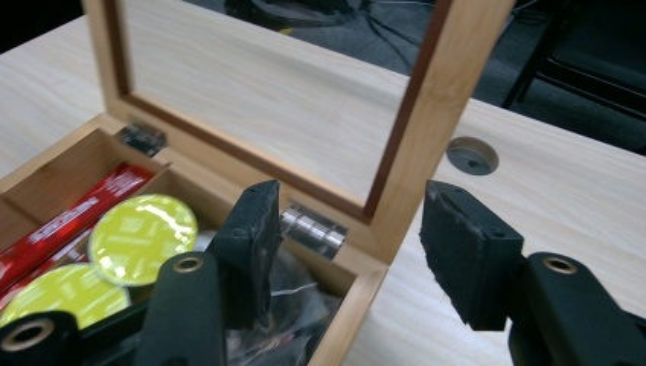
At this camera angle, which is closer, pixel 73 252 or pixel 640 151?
pixel 73 252

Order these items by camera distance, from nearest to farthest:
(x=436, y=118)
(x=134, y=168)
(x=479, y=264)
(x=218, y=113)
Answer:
(x=479, y=264) < (x=436, y=118) < (x=134, y=168) < (x=218, y=113)

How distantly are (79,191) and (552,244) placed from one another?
361mm

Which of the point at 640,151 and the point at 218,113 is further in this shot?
the point at 640,151

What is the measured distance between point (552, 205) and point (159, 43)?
18.76 inches

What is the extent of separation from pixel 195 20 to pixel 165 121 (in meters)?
0.318

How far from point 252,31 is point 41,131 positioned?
267mm

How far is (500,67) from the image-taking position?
1450mm

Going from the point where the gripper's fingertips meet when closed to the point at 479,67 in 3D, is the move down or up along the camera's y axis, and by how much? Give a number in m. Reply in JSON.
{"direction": "up", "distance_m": 0.047}

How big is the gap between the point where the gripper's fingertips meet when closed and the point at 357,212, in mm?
62

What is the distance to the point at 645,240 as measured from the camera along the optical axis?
265 millimetres

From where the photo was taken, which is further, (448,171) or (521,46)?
(521,46)

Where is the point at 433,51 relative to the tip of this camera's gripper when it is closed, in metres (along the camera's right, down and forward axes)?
(0.032, -0.054, 0.008)

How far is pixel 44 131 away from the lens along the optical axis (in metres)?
0.330

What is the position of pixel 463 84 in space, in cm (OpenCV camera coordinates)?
(5.1, -3.6, 12.0)

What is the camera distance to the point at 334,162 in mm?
310

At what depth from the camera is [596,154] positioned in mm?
319

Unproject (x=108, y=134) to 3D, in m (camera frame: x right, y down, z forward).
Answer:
(-0.148, -0.033, 0.228)

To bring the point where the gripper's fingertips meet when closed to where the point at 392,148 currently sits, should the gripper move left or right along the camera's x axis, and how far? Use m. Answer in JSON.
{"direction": "right", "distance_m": 0.022}

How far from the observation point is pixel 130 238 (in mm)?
179

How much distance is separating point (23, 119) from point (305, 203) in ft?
1.134

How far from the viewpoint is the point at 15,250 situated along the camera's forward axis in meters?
0.190

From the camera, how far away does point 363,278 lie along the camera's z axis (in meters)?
0.168

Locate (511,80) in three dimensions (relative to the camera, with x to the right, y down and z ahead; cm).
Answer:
(80.4, -43.7, 140.2)

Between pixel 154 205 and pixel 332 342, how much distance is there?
0.126 m

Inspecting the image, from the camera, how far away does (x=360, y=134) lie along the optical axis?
331 millimetres

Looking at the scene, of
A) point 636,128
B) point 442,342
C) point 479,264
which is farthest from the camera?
point 636,128
